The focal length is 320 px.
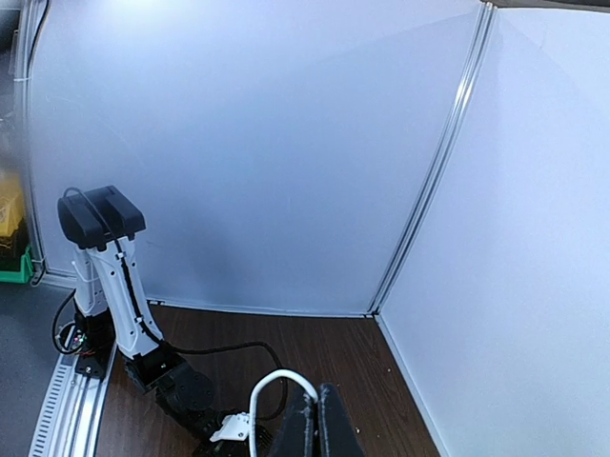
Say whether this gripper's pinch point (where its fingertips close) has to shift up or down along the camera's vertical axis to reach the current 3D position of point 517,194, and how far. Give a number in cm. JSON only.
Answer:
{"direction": "up", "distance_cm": 11.7}

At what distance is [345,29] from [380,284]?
28.17 inches

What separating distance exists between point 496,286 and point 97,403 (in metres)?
0.83

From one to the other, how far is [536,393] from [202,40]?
2.986ft

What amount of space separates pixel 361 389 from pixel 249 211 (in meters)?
0.50

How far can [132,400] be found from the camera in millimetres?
513

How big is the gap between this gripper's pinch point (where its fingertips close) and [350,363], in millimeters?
743

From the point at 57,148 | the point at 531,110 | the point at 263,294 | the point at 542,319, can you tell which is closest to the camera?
the point at 542,319

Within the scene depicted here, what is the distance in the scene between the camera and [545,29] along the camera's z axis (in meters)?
0.45

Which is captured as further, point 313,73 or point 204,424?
point 313,73

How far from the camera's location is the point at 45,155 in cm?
56.4

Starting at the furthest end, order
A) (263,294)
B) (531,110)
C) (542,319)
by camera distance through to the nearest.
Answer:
(263,294)
(531,110)
(542,319)

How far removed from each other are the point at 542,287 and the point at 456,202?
1.027 feet

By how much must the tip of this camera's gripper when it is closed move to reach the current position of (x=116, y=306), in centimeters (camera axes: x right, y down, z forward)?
(-26.1, 5.3, 28.1)

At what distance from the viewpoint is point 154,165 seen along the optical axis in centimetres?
64.8

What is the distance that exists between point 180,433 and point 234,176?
1.808 feet

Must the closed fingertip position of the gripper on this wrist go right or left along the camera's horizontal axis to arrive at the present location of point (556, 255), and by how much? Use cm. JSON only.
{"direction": "right", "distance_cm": 42.4}

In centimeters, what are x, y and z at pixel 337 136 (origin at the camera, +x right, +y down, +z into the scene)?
(6.3, -20.2, 70.5)

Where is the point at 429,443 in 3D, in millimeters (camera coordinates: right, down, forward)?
(273, 494, 587)

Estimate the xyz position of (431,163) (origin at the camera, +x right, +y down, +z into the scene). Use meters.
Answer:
(0.316, -0.164, 0.789)

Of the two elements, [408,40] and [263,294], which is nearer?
[408,40]

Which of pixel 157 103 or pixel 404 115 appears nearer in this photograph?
pixel 157 103

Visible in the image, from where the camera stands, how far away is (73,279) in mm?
709

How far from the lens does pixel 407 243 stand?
0.88 m

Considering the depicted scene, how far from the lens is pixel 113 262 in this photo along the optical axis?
0.36 metres

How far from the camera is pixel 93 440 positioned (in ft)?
1.33

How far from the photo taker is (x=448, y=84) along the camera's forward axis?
2.249 ft
